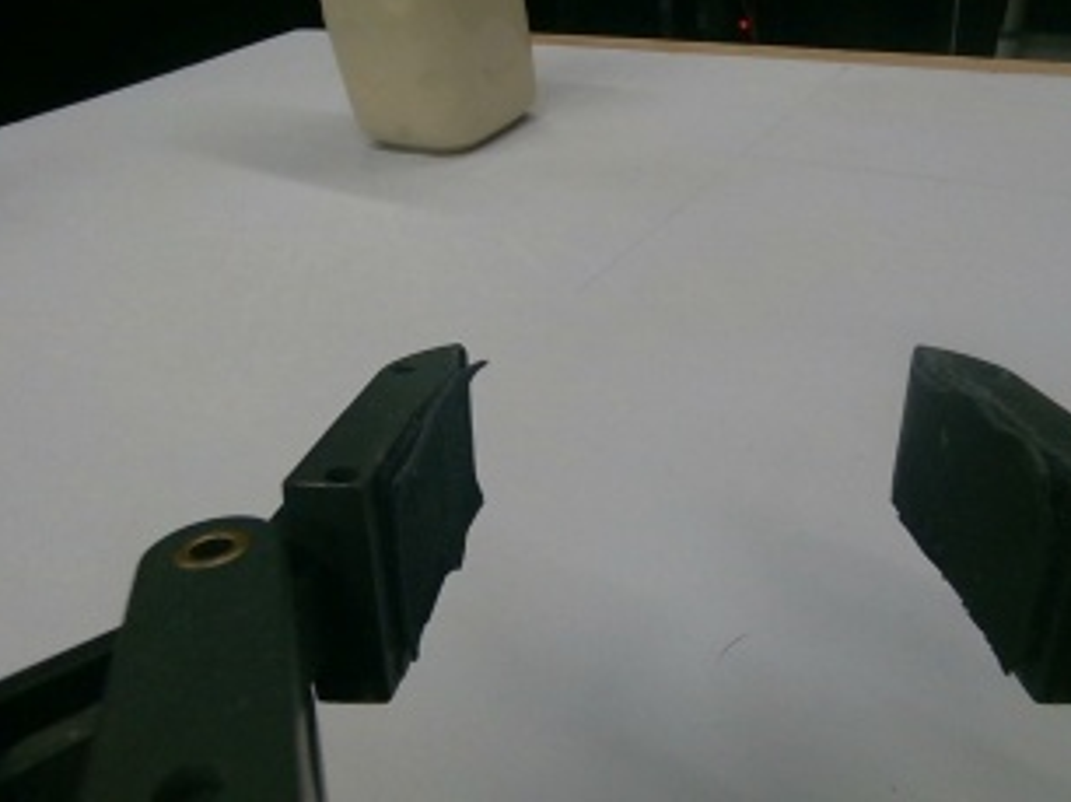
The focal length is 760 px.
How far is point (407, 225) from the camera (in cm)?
32.4
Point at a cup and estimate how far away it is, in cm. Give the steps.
Pixel: (428, 54)
Edges: (337, 57), (530, 57)
Apparent span = 530 − 337 = 193 px
True span ≈ 9.5 cm
Depth = focal length × true span / apparent span = 760 × 9.5 / 193 = 37.4 cm
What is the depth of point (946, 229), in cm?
27.6
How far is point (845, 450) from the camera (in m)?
0.19
